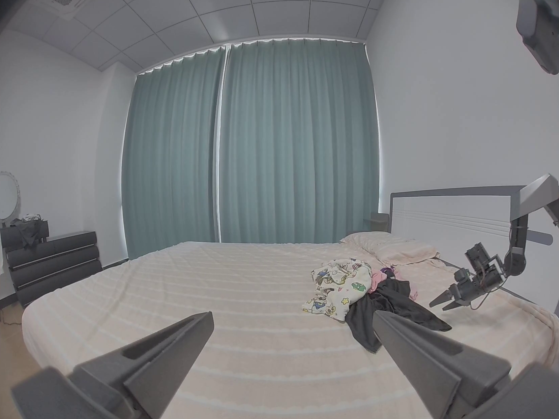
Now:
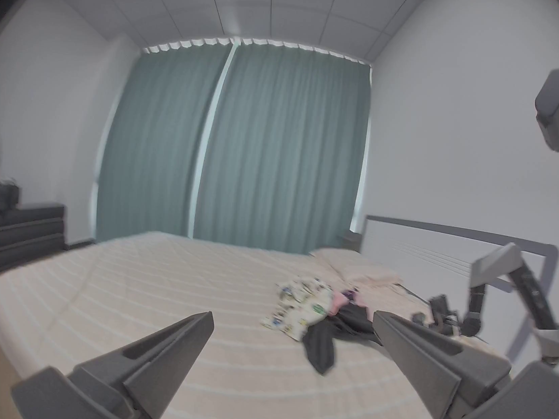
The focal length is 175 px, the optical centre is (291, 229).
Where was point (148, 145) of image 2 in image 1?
[164, 163]
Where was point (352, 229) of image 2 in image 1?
[379, 211]
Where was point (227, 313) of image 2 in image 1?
[267, 303]
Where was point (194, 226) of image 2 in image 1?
[221, 231]
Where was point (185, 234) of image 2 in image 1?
[215, 240]
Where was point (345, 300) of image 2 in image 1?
[384, 276]
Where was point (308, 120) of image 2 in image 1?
[314, 109]
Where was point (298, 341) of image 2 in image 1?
[343, 321]
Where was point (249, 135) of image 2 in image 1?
[260, 135]
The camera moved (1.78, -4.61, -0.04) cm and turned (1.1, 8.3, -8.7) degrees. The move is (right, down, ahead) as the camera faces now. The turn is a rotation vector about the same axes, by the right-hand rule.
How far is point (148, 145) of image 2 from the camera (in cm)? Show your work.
Same point in image 1: (164, 163)
Lens distortion: too large to triangulate
Estimated depth ≈ 158.4 cm
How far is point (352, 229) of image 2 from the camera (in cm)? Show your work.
Same point in image 1: (379, 211)
Lens distortion: too large to triangulate
Estimated depth ≈ 193.5 cm
